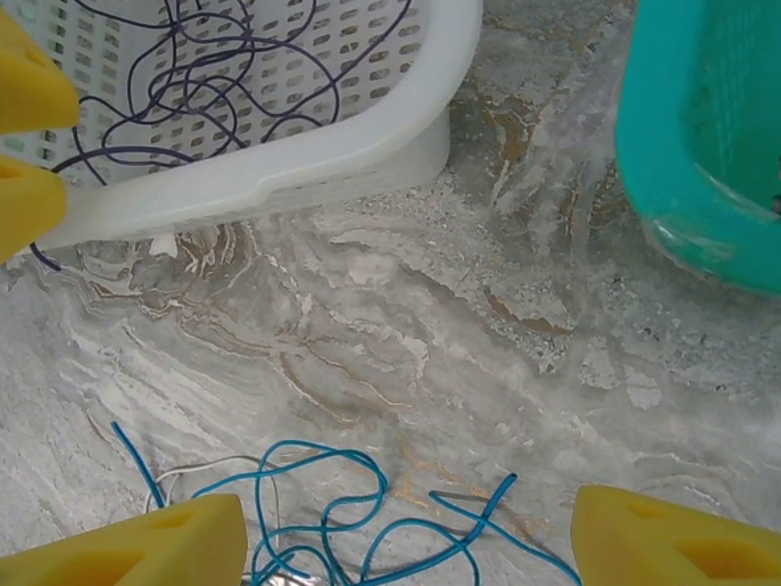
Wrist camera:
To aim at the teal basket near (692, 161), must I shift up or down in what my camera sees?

up

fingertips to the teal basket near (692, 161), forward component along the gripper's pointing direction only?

approx. 34mm

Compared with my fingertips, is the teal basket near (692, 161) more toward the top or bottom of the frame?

top

